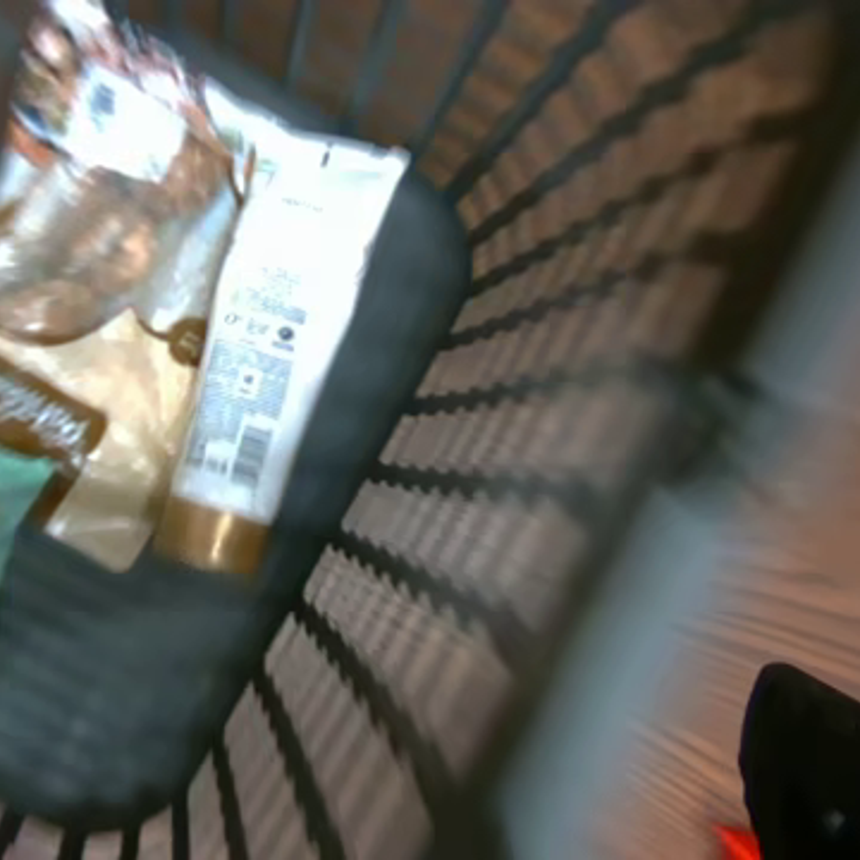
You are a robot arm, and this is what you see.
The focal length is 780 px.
1. Which way, right or left, should the basket @ [211, 717] be shifted to be centred horizontally in the image?
right
2. Would a 40 cm advance of the gripper leave its fingertips short of the spot where they're even with the basket @ [211, 717]?
No
3. Which vertical direction in the frame moves the gripper away from the basket @ [211, 717]?
up
